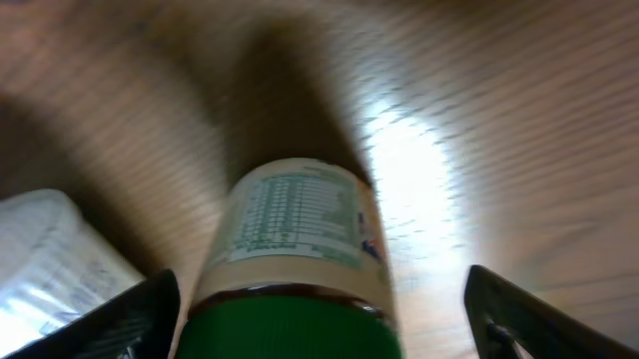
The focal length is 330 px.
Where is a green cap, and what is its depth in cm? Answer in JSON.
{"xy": [274, 327], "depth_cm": 7.4}
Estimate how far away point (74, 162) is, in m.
0.135
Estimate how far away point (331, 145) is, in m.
0.125
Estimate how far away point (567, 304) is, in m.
0.185
